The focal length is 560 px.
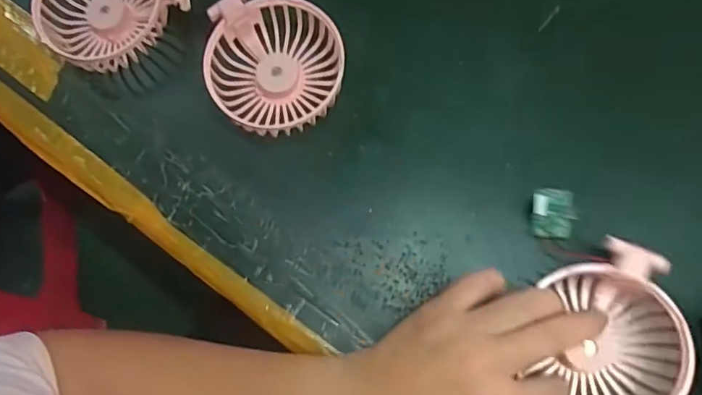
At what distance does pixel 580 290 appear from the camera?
34.8 centimetres

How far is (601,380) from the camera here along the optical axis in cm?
33.9

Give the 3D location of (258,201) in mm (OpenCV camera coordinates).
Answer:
(-64, 3, 372)

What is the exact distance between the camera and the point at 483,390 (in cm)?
28.0

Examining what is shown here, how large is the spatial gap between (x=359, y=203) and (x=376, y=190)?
0.047 feet

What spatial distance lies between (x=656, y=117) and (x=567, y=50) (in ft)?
0.255

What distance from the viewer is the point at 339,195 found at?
37.1 cm

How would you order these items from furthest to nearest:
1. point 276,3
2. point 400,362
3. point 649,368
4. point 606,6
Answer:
point 606,6 → point 276,3 → point 649,368 → point 400,362

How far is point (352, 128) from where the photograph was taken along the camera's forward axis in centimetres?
38.2

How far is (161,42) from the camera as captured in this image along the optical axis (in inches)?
15.59

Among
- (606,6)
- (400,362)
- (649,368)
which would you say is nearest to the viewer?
(400,362)

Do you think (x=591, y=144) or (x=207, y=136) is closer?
(x=207, y=136)

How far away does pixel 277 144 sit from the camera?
0.378 m

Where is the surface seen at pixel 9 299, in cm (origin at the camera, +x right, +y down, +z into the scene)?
(-52.9, 15.8, 81.2)

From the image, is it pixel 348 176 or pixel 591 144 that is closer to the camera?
pixel 348 176

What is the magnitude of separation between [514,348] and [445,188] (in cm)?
11.7

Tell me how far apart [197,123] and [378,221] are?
142 millimetres

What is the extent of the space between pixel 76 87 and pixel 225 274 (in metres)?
0.180

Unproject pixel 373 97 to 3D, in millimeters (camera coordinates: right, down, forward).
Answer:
(14, -68, 387)

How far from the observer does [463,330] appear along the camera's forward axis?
0.974 ft

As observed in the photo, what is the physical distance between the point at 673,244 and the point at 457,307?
0.624ft

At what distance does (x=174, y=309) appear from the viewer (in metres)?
1.444

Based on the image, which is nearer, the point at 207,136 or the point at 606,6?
the point at 207,136
